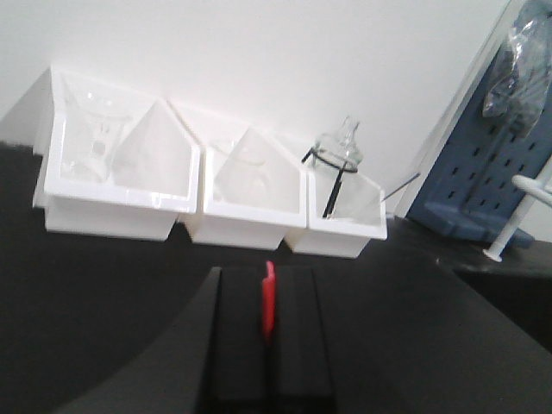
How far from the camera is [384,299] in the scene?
0.581 metres

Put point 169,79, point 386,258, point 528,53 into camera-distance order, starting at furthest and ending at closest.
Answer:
point 528,53
point 386,258
point 169,79

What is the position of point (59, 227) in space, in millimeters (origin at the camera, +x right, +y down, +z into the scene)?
(-206, 38, 432)

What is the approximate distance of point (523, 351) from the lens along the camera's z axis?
0.604m

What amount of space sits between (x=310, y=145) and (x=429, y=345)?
395mm

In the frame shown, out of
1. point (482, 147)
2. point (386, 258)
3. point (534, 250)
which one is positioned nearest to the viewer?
point (386, 258)

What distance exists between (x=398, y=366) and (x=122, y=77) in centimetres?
50.1

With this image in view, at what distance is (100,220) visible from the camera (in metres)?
0.444

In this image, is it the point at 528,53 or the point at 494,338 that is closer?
the point at 494,338

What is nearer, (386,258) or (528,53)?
(386,258)

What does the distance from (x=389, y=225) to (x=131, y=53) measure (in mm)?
601

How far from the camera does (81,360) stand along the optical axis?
31.3 cm

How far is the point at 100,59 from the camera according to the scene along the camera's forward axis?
1.869ft

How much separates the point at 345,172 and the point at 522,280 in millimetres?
615

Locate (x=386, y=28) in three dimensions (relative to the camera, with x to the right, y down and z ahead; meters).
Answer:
(0.211, -0.278, 0.743)

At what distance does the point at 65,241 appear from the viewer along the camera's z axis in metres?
0.428

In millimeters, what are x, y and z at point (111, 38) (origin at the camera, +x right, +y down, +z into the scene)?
(-201, -198, 564)

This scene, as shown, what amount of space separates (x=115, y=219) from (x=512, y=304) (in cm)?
94.8

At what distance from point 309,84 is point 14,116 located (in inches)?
17.48

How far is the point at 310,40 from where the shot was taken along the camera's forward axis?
69.0 centimetres

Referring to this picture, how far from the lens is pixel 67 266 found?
39.6cm

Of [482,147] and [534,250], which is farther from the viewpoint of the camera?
[534,250]

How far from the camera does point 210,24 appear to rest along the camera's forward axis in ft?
2.000
